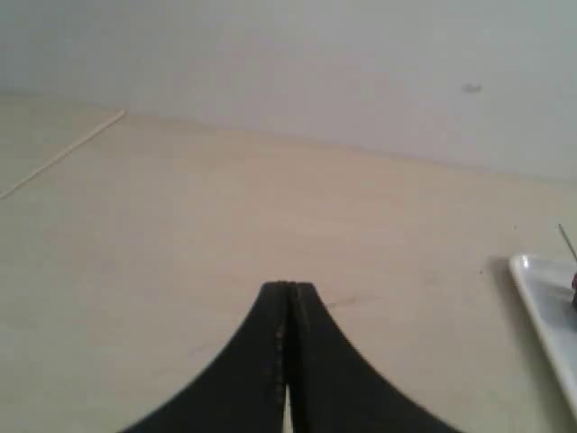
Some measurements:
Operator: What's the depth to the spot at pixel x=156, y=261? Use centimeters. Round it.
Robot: Roughly 43 centimeters.
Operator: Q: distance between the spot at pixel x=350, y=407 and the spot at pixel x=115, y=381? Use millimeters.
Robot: My estimate is 295 millimeters.
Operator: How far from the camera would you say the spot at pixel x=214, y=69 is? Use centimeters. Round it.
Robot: Maybe 68 centimeters.
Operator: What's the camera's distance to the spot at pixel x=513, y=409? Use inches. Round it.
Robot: Roughly 13 inches.
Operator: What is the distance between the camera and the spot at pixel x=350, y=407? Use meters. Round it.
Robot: 0.06 meters, roughly.
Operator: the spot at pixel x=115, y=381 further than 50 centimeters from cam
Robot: no
